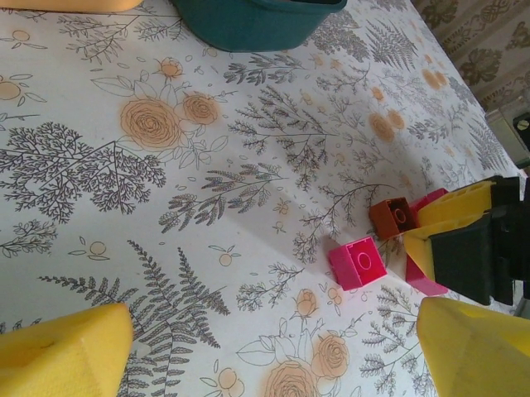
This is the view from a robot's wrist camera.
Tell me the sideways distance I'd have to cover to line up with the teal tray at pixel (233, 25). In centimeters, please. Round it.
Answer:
3 centimeters to the left.
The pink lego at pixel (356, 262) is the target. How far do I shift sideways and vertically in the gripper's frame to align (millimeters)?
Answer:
62 millimeters to the right / 72 millimeters down.
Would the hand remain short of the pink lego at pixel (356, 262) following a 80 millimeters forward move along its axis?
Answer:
Yes.
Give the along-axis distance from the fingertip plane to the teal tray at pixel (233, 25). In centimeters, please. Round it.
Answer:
21 centimeters.
